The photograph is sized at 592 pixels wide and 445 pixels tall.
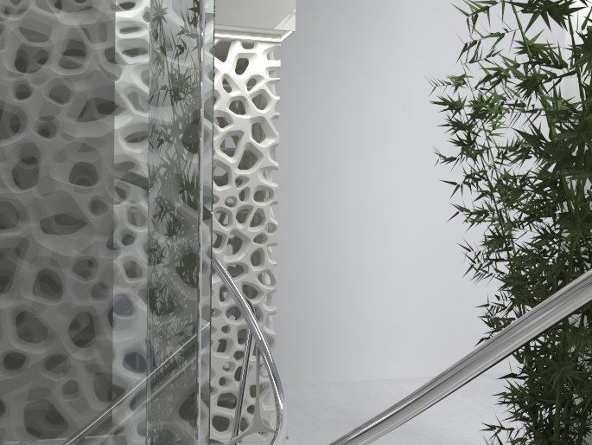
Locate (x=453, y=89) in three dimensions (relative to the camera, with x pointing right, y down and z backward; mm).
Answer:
(1784, -1503, -8668)

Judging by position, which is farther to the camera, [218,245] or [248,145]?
[218,245]

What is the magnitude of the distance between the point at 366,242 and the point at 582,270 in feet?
15.5

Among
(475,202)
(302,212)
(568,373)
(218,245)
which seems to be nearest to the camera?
(568,373)

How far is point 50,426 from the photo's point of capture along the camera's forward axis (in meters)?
0.93

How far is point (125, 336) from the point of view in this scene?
0.95m

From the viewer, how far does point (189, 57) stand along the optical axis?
3.17 feet

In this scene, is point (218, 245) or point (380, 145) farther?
point (380, 145)

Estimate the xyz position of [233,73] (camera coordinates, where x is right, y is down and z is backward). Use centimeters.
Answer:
(-46, -111, -573)

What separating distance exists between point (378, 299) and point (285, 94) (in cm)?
245

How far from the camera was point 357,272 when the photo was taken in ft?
27.6

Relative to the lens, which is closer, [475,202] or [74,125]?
[74,125]

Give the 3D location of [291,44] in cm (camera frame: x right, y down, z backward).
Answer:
(-4, -188, -815)

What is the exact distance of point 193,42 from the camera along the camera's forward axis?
968 millimetres

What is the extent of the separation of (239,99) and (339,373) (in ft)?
12.4

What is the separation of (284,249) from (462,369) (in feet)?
20.6

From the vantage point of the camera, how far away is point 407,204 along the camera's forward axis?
8540 mm

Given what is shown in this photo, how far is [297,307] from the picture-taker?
8222 mm

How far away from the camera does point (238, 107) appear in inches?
267

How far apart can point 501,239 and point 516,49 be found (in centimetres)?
532

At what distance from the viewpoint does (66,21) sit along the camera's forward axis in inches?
36.6

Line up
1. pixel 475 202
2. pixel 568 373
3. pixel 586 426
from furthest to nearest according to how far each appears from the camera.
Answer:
pixel 475 202
pixel 586 426
pixel 568 373

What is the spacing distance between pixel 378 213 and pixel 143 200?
7.58m
